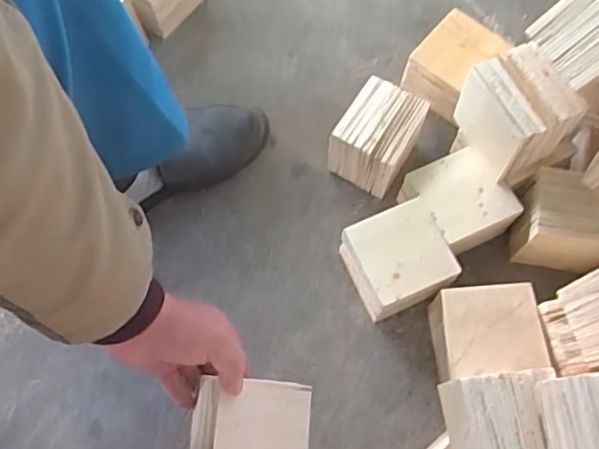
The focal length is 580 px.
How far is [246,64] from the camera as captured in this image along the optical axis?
0.797m

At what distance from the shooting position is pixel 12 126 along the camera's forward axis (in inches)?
11.46

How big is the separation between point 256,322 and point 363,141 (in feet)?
0.786

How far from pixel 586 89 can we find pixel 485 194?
14.4 cm

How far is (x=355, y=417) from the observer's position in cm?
62.8

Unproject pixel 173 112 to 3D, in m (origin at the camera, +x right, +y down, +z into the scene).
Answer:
(-0.116, -0.103, 0.530)

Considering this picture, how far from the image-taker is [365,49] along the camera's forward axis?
2.624 feet

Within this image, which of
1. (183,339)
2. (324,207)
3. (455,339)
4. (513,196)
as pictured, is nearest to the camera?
(183,339)

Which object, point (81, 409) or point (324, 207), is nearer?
point (81, 409)

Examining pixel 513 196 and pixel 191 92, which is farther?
pixel 191 92

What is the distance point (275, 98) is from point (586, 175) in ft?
1.268

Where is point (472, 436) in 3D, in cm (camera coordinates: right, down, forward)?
(13.8, 17.0, 46.7)

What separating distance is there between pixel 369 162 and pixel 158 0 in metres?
0.349

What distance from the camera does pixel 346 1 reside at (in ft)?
2.792

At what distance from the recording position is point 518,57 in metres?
0.609

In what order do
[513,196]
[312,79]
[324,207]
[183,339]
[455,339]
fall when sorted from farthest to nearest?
[312,79] > [324,207] > [513,196] > [455,339] > [183,339]

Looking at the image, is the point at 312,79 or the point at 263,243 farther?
the point at 312,79

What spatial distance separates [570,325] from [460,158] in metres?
0.211

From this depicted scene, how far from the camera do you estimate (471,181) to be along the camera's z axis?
2.124 ft

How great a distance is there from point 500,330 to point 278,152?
342 mm

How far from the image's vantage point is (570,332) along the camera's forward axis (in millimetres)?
570

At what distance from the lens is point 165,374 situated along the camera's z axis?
21.33 inches

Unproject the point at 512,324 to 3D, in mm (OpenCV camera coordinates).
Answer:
(212, 100, 585)
